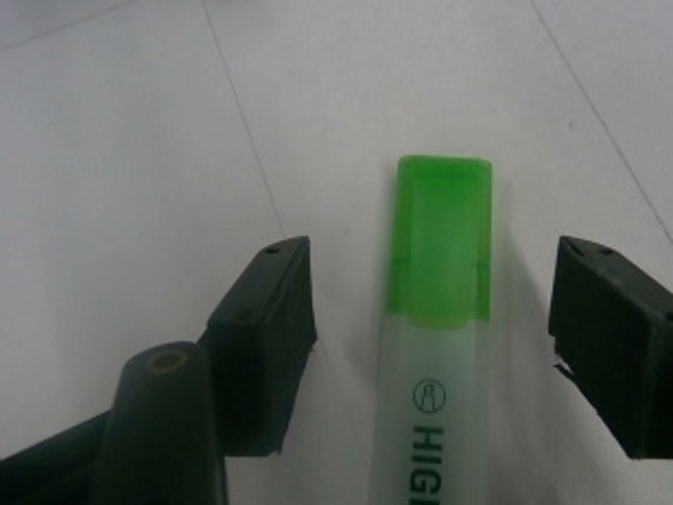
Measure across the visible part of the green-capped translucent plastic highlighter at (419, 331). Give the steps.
True span ≈ 2.3 cm
Edges: (381, 330), (486, 333)
Apparent span = sqrt((486 - 381)^2 + (333 - 330)^2) = 105 px
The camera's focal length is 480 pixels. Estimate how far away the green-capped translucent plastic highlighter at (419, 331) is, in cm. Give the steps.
Depth = focal length * true span / apparent span = 480 * 2.3 / 105 = 10.5 cm
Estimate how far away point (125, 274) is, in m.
0.125
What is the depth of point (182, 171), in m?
0.132
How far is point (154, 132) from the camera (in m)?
0.135
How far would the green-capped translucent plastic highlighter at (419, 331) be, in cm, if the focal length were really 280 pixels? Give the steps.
Depth = focal length * true span / apparent span = 280 * 2.3 / 105 = 6.1 cm
